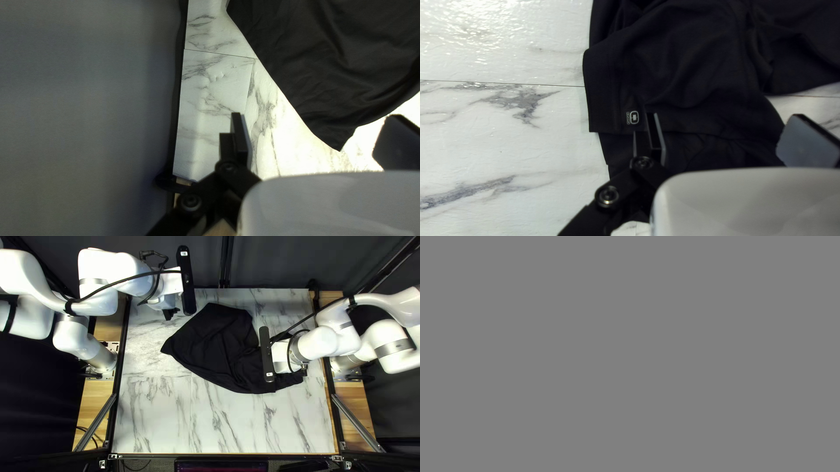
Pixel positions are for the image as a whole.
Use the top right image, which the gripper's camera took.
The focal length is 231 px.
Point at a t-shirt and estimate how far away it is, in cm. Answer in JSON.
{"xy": [691, 66], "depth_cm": 24.8}
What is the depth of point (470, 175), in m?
0.295
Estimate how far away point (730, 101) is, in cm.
27.2
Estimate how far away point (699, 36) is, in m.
0.245
